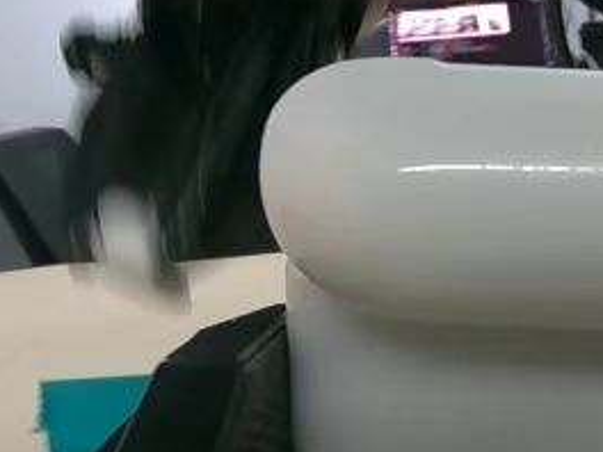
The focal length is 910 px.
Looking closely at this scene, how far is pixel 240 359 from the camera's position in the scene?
0.082 meters

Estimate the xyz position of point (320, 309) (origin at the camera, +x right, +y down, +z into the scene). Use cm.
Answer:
(0.2, 0.8, 8.6)

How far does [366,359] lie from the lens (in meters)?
0.083

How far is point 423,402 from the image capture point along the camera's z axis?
0.082m

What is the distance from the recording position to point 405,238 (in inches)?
2.91

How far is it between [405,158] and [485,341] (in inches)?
0.73

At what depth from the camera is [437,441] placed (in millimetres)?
83

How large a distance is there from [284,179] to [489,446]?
31mm

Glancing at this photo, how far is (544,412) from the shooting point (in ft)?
0.264

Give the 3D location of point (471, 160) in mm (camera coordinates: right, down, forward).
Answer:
(14, -5, 74)

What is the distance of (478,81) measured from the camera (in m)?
0.081

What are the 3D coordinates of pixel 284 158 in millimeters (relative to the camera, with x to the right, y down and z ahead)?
(-1, -6, 82)

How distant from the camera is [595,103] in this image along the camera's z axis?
7.6cm

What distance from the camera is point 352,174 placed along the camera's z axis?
76mm

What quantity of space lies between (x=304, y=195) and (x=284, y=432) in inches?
0.97
